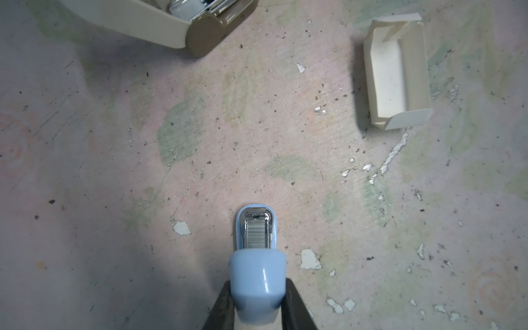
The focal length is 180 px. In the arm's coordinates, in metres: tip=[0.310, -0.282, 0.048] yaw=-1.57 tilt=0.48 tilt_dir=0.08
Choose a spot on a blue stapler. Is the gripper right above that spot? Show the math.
Blue stapler: at (256, 268)
Going straight down, the gripper lands at: (255, 287)
Gap right in the image ≈ 0.001 m
Gap up in the image ≈ 0.016 m
Image right, in the arm's axes = (cos(yaw), sin(yaw)) = (cos(-1.57), sin(-1.57)) = (0.001, -1.000)
Image up, in the arm's axes = (-sin(yaw), cos(yaw)) = (1.000, 0.001)
Move = gap right × image right + gap up × image up = 0.001 × (0.001, -1.000) + 0.016 × (1.000, 0.001) = (0.016, -0.001) m
New position = tip + move = (0.310, -0.282) + (0.016, -0.001) = (0.326, -0.283) m
Length of the move = √(0.016² + (-0.001)²) = 0.016 m
Lined up (within 0.02 m)? 0.016 < 0.02, so yes
